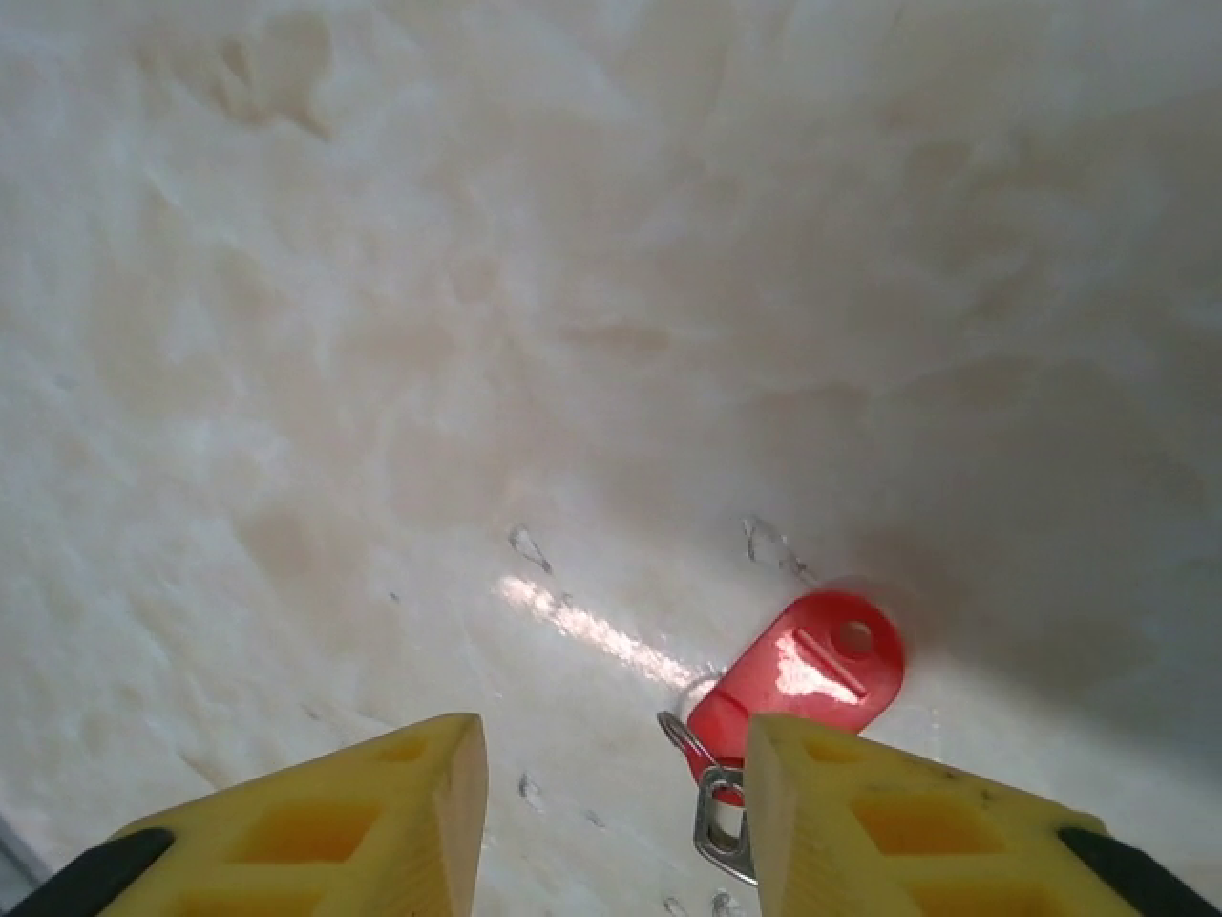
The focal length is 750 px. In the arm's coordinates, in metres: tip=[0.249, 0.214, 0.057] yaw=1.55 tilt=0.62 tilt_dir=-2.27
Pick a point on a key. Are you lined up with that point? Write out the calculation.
Key: pixel (804, 665)
Spot straight below the gripper: (743, 645)
Offset right in the picture ≈ 0.012 m
Offset up in the picture ≈ -0.002 m
Picture right, in the arm's axes = (cos(yaw), sin(yaw)) = (cos(1.55), sin(1.55)) = (0.021, 1.000)
Picture up, in the arm's axes = (-sin(yaw), cos(yaw)) = (-1.000, 0.021)
Move = offset right * picture right + offset up * picture up = 0.012 * (0.021, 1.000) + (-0.002) * (-1.000, 0.021) = (0.002, 0.012) m
Goal = tip + move = (0.249, 0.214) + (0.002, 0.012) = (0.251, 0.226) m
Distance to move = sqrt(0.002^2 + 0.012^2) = 0.012 m
Lined up (within 0.02 m)? 0.012 < 0.02, so yes
